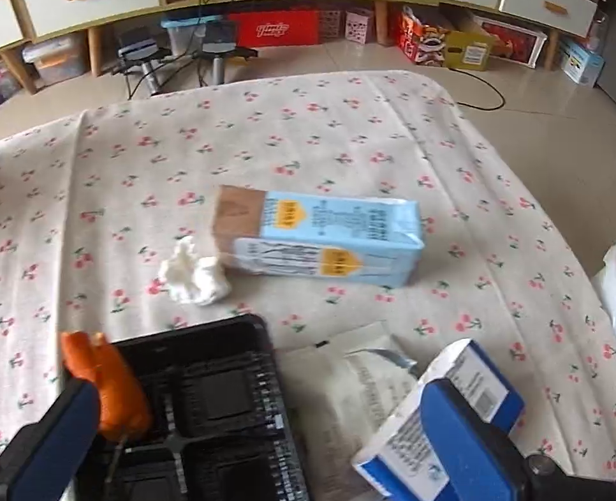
**Question:** Judge whether the black tray at (206, 447) lies more than 10 cm away from the camera.
**Answer:** Yep

**Question:** what is distance of point (69, 74) to the camera
Use cm.
**Answer:** 93.5

**Question:** How far into the scene is point (304, 313), counting from the camera? Use cm.
**Answer:** 23.5

**Question:** What's the depth of point (438, 336) in this frame? Use cm.
**Answer:** 23.2

**Question:** Let me know whether point (515, 360) is farther from the camera than 12 cm.
**Answer:** Yep

**Question:** Compute the depth of point (150, 108) in camera coordinates. Use cm.
**Answer:** 34.0

